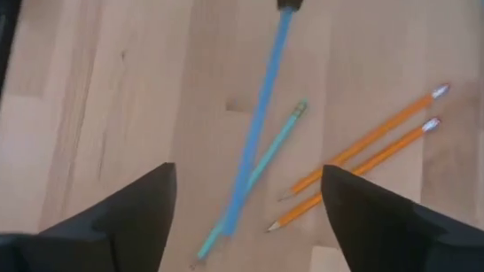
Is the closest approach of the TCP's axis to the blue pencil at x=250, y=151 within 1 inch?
nope
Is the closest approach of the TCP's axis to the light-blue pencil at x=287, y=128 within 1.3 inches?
nope
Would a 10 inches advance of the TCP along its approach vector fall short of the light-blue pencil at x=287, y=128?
nope
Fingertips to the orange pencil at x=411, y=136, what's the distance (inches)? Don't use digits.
nine inches
